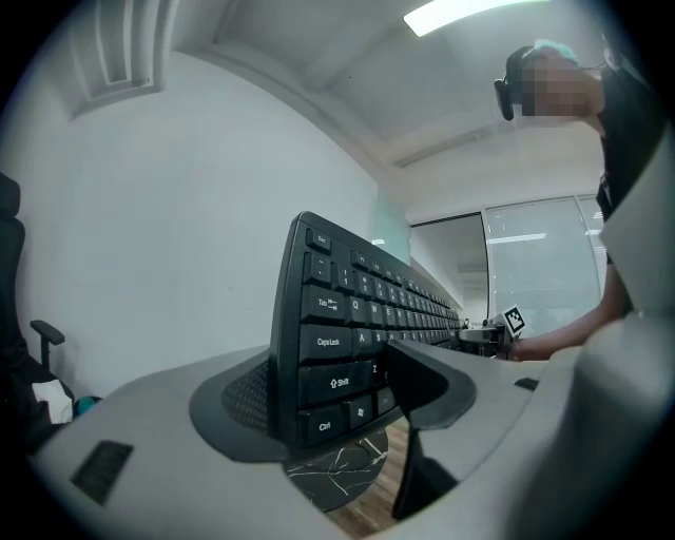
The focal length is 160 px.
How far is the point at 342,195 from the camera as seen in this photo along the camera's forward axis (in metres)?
1.299

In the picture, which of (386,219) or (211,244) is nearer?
(211,244)

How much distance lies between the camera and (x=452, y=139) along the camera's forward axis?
5.096 feet

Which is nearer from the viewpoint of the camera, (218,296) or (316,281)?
(316,281)

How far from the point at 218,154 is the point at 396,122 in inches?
88.94

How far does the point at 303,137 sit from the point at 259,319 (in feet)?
4.481

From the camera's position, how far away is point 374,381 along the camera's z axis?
0.100 m

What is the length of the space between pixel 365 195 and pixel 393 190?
1.198 m

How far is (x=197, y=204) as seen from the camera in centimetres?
63.1

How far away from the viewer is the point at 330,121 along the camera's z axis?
1513mm

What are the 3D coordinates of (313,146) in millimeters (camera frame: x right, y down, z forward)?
(-188, -1002, 1127)

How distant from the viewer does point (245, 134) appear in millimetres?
769

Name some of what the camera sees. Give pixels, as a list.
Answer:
- keyboard [327,338]

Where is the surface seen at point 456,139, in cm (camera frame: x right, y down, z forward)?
(165.0, -176.2, 153.4)

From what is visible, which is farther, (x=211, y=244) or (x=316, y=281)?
(x=211, y=244)

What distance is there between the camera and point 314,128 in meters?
1.143

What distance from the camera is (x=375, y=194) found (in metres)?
1.641

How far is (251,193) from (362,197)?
1029 mm
